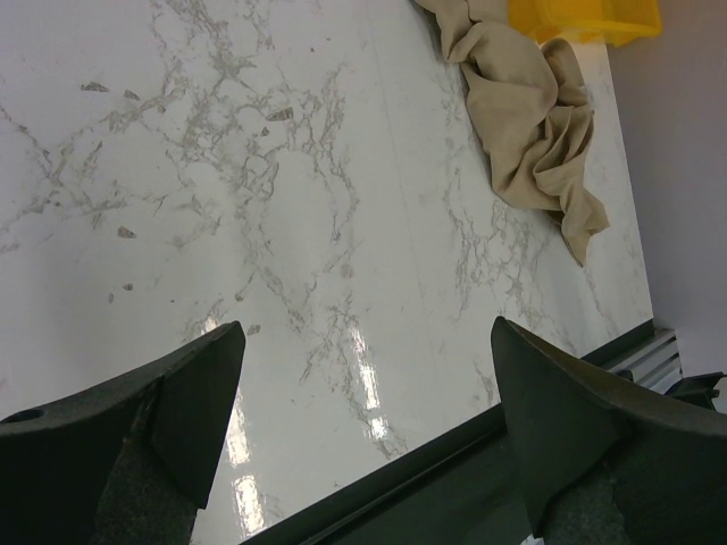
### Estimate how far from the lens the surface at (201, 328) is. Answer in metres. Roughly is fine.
0.30 m

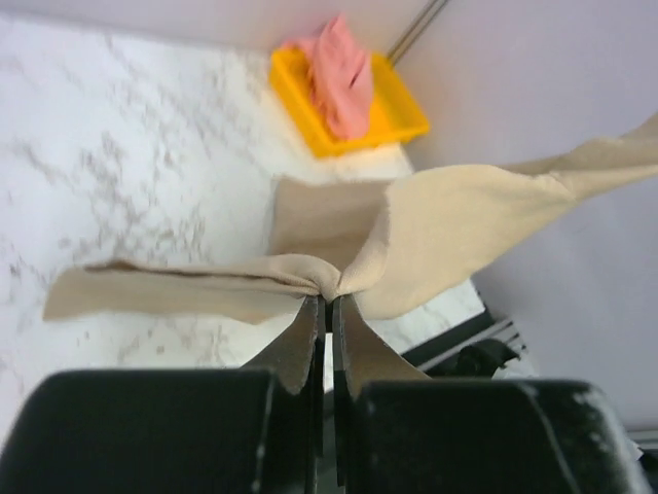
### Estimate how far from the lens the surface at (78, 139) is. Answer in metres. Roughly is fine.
0.58 m

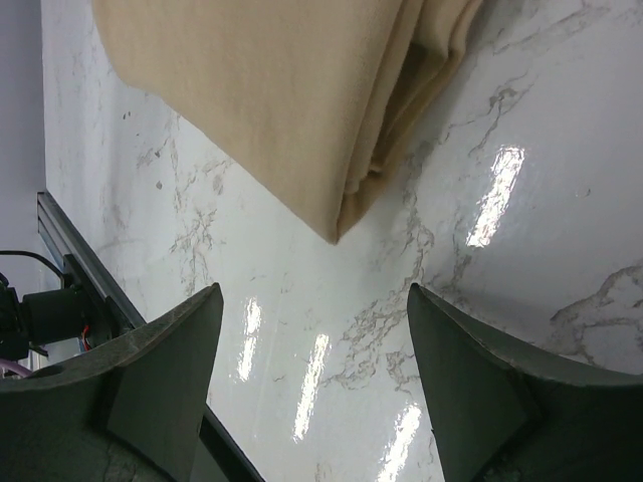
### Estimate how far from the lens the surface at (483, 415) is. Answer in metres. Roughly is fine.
0.08 m

